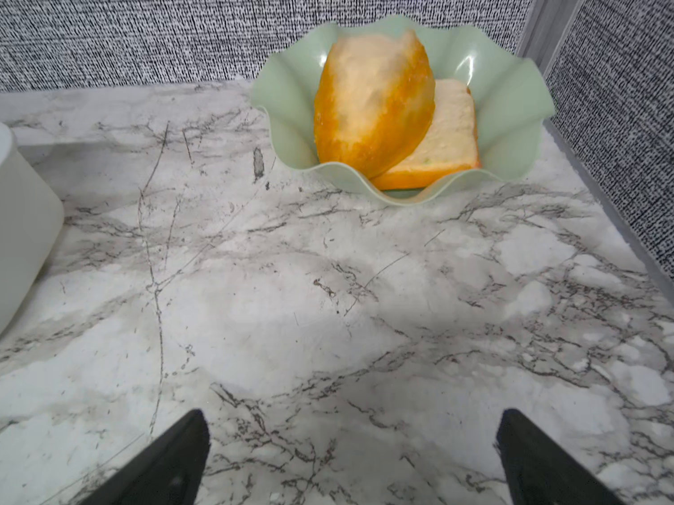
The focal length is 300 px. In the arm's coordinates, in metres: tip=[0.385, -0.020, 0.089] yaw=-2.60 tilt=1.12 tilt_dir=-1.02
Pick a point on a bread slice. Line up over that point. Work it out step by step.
Bread slice: at (376, 84)
Spot straight below the gripper: (357, 461)
Error right in the picture: about 0.011 m
Error up in the picture: about 0.193 m
Picture right, in the arm's axes = (cos(yaw), sin(yaw)) = (cos(-2.60), sin(-2.60)) = (-0.857, -0.516)
Picture up, in the arm's axes = (-sin(yaw), cos(yaw)) = (0.516, -0.857)
Move = error right * picture right + error up * picture up = 0.011 * (-0.857, -0.516) + 0.193 * (0.516, -0.857) = (0.090, -0.171) m
New position = tip + move = (0.385, -0.020) + (0.090, -0.171) = (0.475, -0.191) m
Length of the move = sqrt(0.090^2 + (-0.171)^2) = 0.193 m
Already lined up (within 0.02 m)? 0.193 >= 0.02, so no
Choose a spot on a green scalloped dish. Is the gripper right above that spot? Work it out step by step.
Green scalloped dish: at (504, 81)
Spot straight below the gripper: (357, 461)
Error right in the picture: about 0.119 m
Error up in the picture: about 0.242 m
Picture right, in the arm's axes = (cos(yaw), sin(yaw)) = (cos(-2.60), sin(-2.60)) = (-0.857, -0.516)
Picture up, in the arm's axes = (-sin(yaw), cos(yaw)) = (0.516, -0.857)
Move = error right * picture right + error up * picture up = 0.119 * (-0.857, -0.516) + 0.242 * (0.516, -0.857) = (0.023, -0.269) m
New position = tip + move = (0.385, -0.020) + (0.023, -0.269) = (0.408, -0.289) m
Length of the move = sqrt(0.023^2 + (-0.269)^2) = 0.270 m
Lined up (within 0.02 m)? 0.270 >= 0.02, so no
